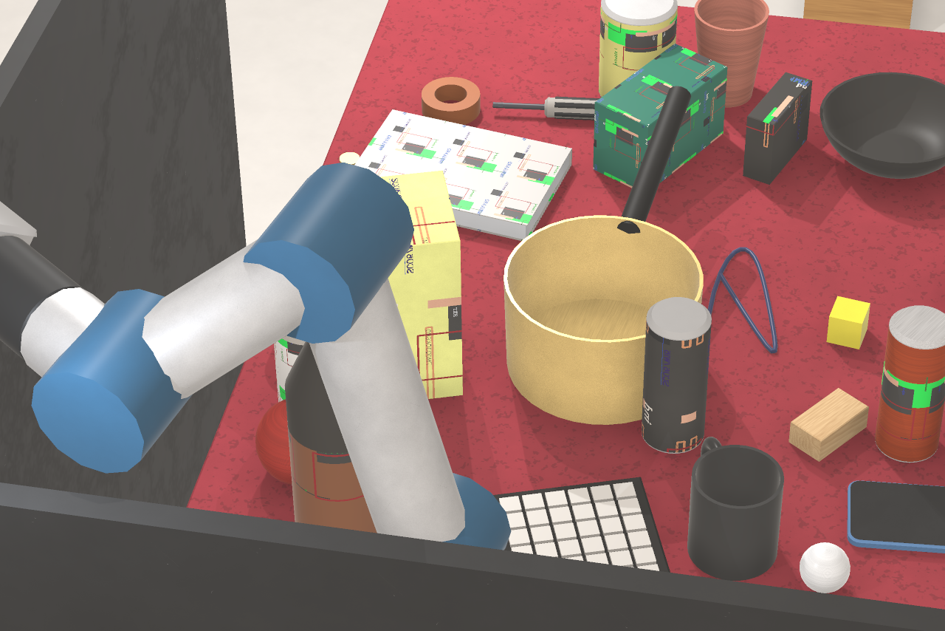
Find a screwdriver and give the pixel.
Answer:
(559, 107)

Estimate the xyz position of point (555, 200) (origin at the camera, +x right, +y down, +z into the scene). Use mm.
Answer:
(78, -108, 2447)

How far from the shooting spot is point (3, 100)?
85.20 inches

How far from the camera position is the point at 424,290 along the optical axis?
84.88 inches

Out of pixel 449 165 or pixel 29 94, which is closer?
pixel 29 94

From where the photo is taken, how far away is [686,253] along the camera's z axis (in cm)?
224.1

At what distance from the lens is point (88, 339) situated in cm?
169.8

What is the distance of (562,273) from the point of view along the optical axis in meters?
2.303

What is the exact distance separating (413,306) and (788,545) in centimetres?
36.7

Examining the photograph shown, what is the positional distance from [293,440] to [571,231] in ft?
1.333

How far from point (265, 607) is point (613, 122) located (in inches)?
34.91

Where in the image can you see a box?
(777, 128)

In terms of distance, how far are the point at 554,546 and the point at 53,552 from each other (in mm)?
526

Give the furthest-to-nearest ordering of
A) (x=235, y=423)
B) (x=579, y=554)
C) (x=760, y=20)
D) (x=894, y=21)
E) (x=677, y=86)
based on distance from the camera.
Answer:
(x=894, y=21) → (x=760, y=20) → (x=677, y=86) → (x=235, y=423) → (x=579, y=554)

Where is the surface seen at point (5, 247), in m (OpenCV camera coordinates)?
(-0.320, -0.047, 1.779)

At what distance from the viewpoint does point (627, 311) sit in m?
2.316

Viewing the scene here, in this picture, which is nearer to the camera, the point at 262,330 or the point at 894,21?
the point at 262,330

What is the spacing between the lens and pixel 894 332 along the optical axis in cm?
209.6

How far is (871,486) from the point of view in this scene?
7.011 ft
